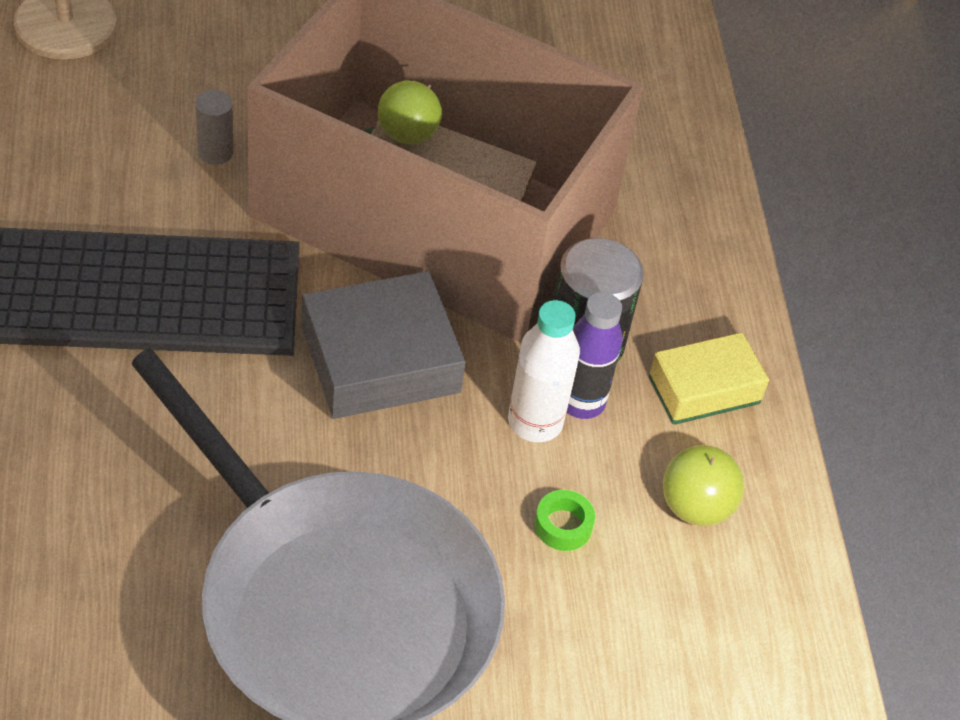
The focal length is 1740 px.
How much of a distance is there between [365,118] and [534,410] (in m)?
0.42

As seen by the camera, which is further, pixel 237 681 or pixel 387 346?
pixel 387 346

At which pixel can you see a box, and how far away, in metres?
(382, 344), 1.540 metres

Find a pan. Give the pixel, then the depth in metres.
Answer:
(341, 587), 1.433 metres

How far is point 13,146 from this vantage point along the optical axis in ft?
5.60

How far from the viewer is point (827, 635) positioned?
4.771ft

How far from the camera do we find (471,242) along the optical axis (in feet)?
5.08

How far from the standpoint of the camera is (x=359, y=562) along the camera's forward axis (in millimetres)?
1450

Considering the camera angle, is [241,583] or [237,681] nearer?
[237,681]

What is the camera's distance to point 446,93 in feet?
5.63

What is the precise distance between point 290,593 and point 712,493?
36.1 centimetres

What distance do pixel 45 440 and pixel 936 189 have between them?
5.912 ft

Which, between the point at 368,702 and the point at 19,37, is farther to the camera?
the point at 19,37

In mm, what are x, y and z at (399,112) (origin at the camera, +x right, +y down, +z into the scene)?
(-75, -232, 1631)

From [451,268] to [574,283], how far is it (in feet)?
0.42

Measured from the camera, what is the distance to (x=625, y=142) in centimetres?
163.5

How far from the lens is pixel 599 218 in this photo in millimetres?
1677

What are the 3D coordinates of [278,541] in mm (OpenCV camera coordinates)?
(-168, 151, 1449)

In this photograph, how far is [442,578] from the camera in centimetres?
144.8
